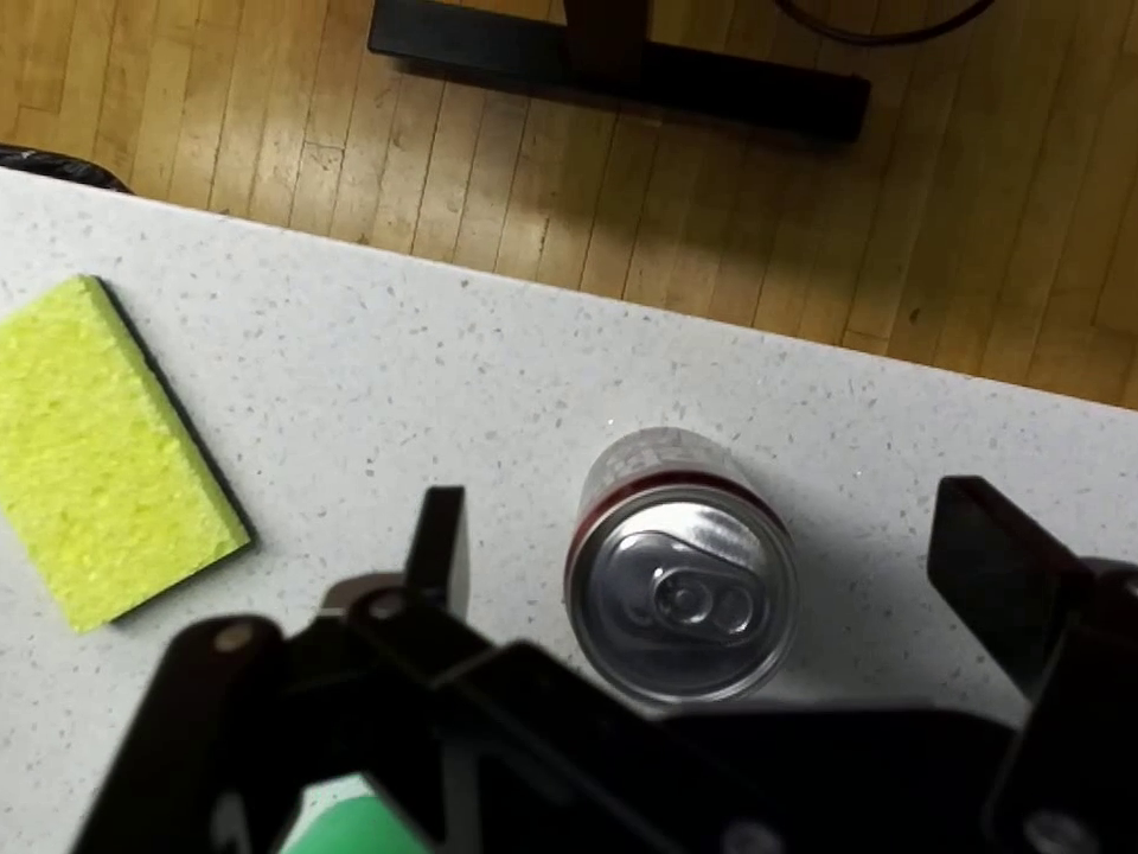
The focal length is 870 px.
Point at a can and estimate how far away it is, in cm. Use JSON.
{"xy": [679, 588], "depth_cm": 19.9}
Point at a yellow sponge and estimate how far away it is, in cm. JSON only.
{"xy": [48, 393], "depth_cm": 30.5}
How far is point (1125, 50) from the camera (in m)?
1.05
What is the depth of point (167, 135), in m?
1.19
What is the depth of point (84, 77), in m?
1.19
